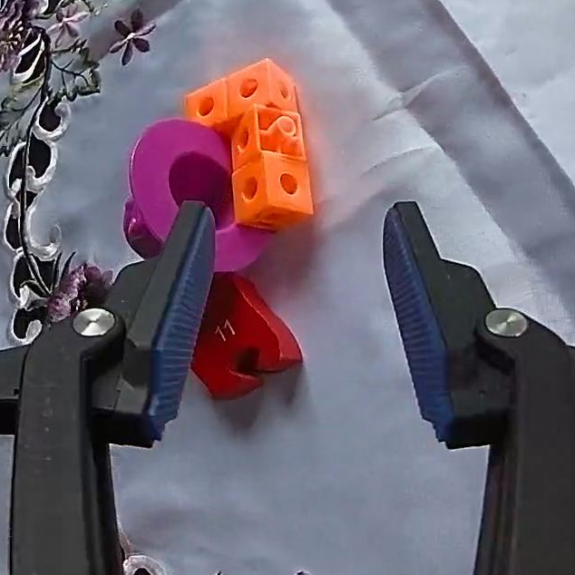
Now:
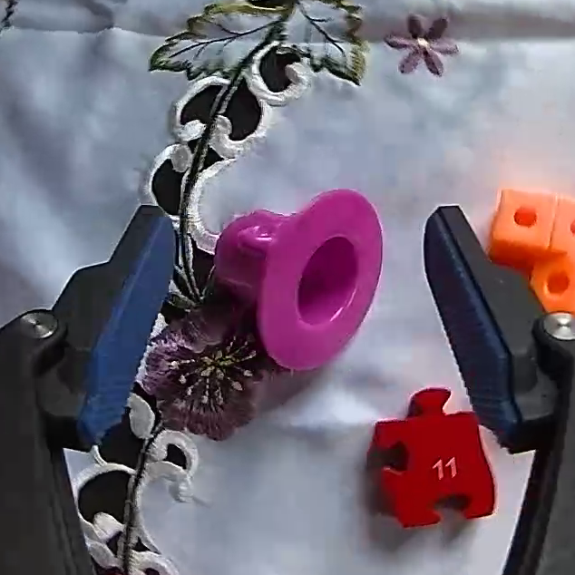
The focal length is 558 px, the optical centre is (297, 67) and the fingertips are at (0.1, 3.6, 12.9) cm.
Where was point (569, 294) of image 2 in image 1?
[250, 141]
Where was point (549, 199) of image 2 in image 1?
[220, 83]
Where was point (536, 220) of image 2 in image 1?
[214, 104]
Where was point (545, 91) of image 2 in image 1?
[222, 10]
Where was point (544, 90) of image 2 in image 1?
[221, 10]
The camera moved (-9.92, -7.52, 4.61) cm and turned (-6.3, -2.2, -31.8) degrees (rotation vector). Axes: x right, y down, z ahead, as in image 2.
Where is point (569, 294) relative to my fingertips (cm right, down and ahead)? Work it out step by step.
In image 1: (250, 141)
Lens distortion: too large to triangulate
Depth by eye ~ 15.0 cm
Right of the camera ~ 8.5 cm
Down from the camera ~ 7.1 cm
Offset = (right, down, depth) - fingertips = (8.5, 7.1, 15.0) - (0.1, 3.6, 12.9) = (8.4, 3.5, 2.1) cm
Is that point where the fingertips would close? no
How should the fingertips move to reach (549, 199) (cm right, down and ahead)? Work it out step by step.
In image 1: (220, 83)
Lens distortion: too large to triangulate
Depth by eye ~ 17.0 cm
Right of the camera ~ 8.4 cm
Down from the camera ~ 4.4 cm
Offset = (right, down, depth) - fingertips = (8.4, 4.4, 17.0) - (0.1, 3.6, 12.9) = (8.3, 0.8, 4.1) cm
Is that point where the fingertips would close? no
